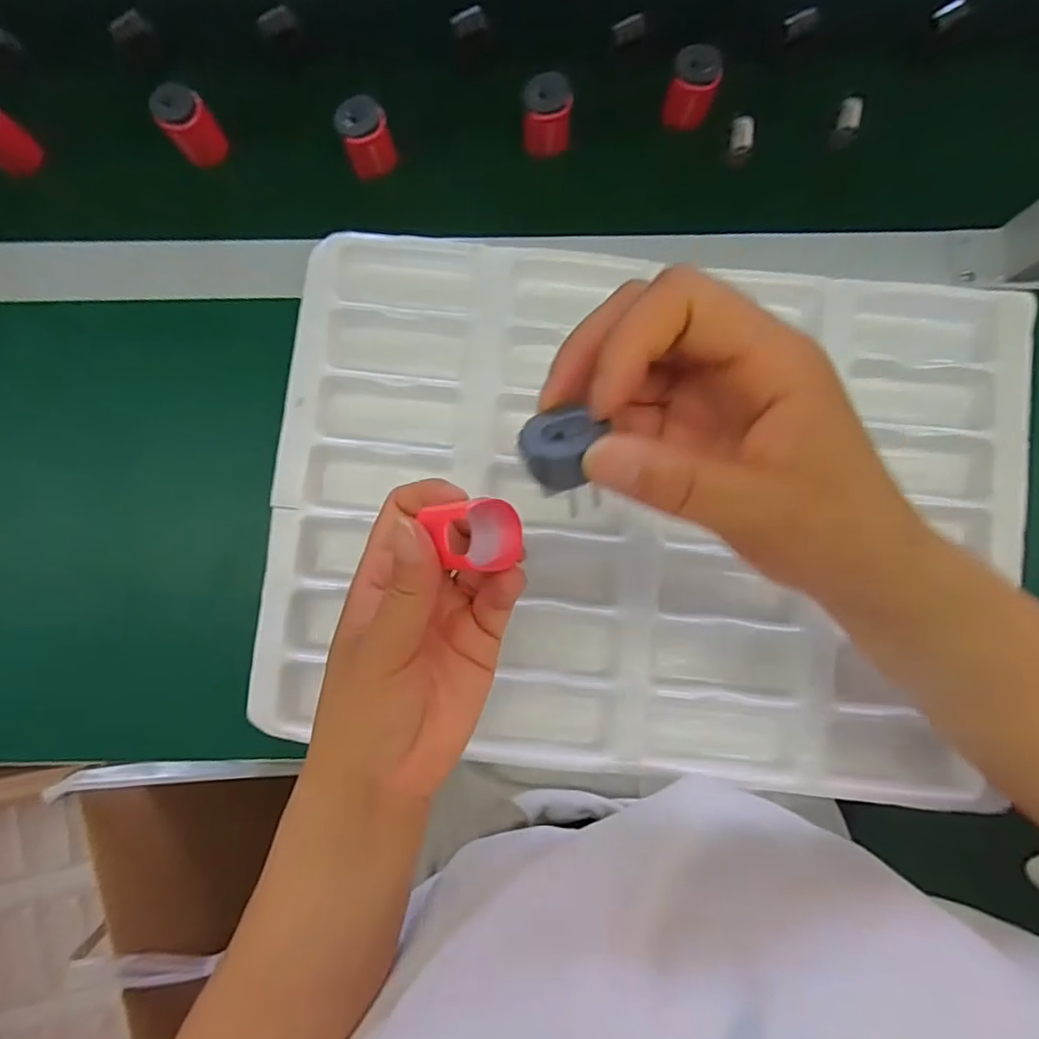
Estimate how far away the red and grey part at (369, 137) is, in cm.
38.8
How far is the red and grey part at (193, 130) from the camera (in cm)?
39.4
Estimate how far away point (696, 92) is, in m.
0.380
